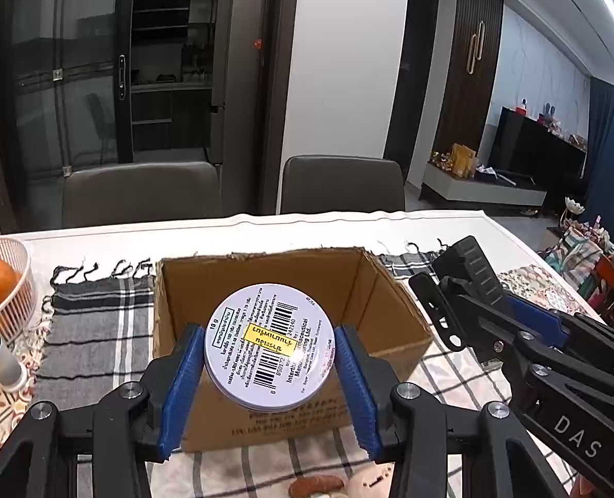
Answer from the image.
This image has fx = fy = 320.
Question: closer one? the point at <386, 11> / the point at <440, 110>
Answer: point at <386, 11>

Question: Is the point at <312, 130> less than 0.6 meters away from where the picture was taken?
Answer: no

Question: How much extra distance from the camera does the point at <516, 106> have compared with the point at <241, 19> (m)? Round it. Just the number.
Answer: 1.5

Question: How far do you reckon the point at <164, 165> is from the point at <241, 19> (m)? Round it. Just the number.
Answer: 1.1

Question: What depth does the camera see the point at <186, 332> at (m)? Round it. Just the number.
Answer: 0.1

